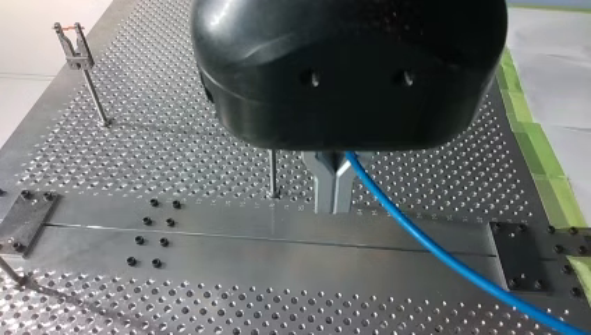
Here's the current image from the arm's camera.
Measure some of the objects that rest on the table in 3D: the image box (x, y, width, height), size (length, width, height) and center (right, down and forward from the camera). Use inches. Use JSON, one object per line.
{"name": "metal post", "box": [269, 149, 10, 49], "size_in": [0.8, 0.4, 2.6], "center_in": [-1.1, 0.5, 22.4]}

